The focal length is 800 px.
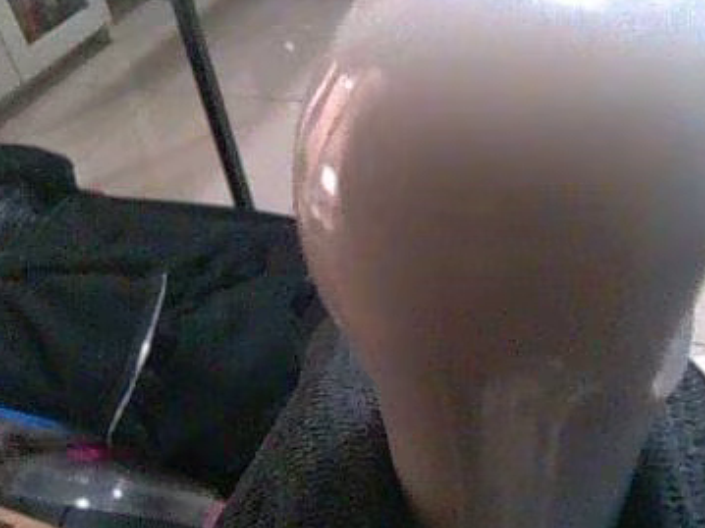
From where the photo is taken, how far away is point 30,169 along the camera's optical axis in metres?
1.10

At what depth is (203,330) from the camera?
73.7 centimetres

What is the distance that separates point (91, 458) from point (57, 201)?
50.5cm

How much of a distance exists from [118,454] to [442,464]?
2.294 ft

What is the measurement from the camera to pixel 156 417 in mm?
708

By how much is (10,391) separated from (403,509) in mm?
700

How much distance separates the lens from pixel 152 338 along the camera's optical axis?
725mm

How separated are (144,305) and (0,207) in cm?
39.9

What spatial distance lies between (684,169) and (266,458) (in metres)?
0.04

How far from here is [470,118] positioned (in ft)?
0.20

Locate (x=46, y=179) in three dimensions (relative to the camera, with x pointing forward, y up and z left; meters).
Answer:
(1.111, 0.113, 0.410)

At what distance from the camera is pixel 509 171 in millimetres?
61

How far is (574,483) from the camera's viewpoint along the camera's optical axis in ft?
0.19

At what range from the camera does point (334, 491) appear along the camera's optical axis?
6.4 centimetres

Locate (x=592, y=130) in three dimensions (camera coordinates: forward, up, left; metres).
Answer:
(0.060, 0.010, -0.019)

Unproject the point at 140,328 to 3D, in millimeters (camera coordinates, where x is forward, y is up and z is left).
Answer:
(729, -58, 188)

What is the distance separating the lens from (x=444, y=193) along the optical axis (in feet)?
0.21
